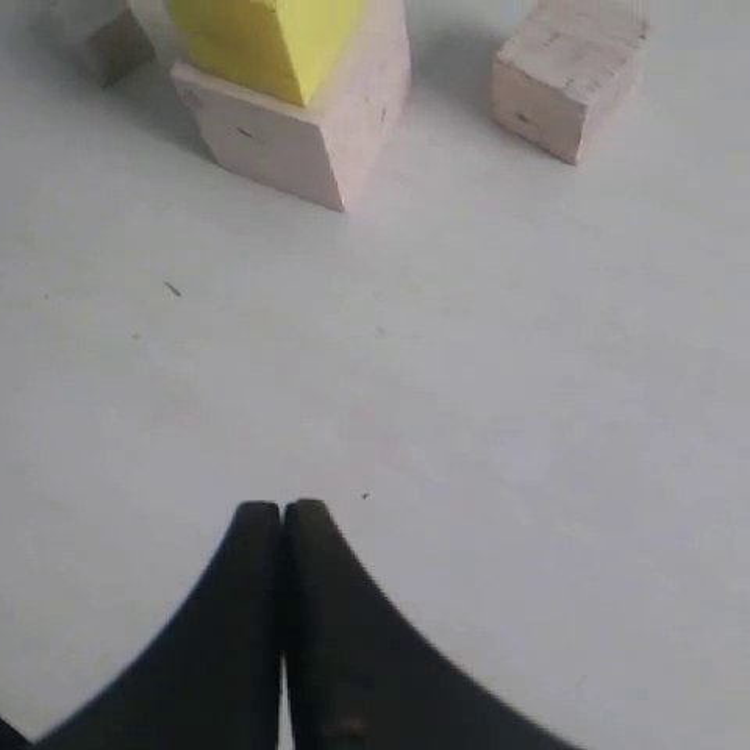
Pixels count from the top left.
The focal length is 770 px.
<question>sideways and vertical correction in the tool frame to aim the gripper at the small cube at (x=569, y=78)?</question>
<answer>right 5.2 inches and up 2.5 inches</answer>
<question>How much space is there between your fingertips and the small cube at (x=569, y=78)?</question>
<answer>11.6 inches</answer>
